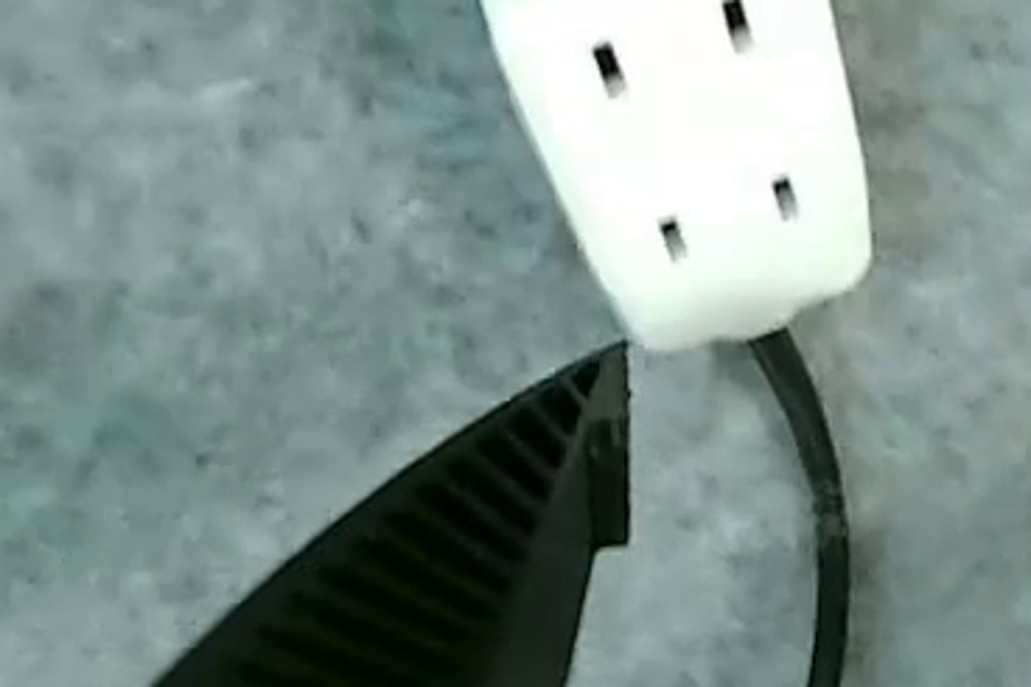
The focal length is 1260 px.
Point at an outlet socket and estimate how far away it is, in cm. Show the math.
Position in the image: (676, 88)
Opposite edges: (536, 153), (840, 46)
Size in pixels = √((840 - 536)² + (153 - 46)²) = 322 px
Real size ≈ 2.9 cm
Depth = focal length × real size / size in pixels = 1260 × 2.9 / 322 = 11.3 cm
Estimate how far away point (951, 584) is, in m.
0.20
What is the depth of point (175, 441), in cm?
14.9
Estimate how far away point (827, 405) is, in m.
0.17
